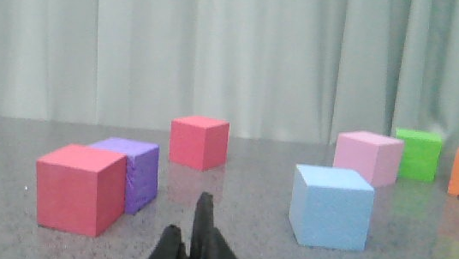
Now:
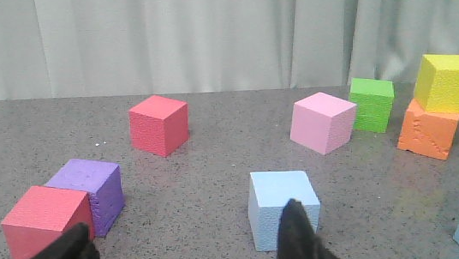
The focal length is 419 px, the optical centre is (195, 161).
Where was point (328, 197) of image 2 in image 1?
[377, 217]
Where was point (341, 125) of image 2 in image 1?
[387, 160]
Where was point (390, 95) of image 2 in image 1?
[438, 143]
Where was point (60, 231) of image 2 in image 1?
[95, 172]
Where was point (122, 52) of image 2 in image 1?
[169, 88]
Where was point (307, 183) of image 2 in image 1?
[360, 178]
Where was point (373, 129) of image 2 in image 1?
[420, 176]
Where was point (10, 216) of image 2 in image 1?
[45, 157]
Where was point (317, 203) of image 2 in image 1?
[371, 190]
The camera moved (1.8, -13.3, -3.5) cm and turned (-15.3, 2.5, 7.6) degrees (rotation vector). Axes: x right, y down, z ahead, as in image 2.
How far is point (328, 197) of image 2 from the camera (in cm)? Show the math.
In image 1: (377, 217)
Lens distortion: small
Corrected for the turn = (377, 217) rotated by (15.3, -2.5, -7.6) degrees = (355, 82)
Parallax in y = 82 - 197 = -115 px
Pixels from centre = 82 - 161 = -79 px
Depth = (focal length * move down - pixels from centre * move ahead) / parallax = (419 * (-13.3) - (-79) * (-3.5)) / (-115) = (-5572.7 - 276.5) / (-115) = -5849.2 / (-115) = 50.9 cm
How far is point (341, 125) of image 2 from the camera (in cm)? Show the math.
In image 1: (387, 160)
Lens distortion: small
Corrected for the turn = (387, 160) rotated by (15.3, -2.5, -7.6) degrees = (364, 21)
Parallax in y = 21 - 125 = -104 px
Pixels from centre = 21 - 161 = -140 px
Depth = (focal length * move down - pixels from centre * move ahead) / parallax = (419 * (-13.3) - (-140) * (-3.5)) / (-104) = (-5572.7 - 490) / (-104) = -6062.7 / (-104) = 58.3 cm
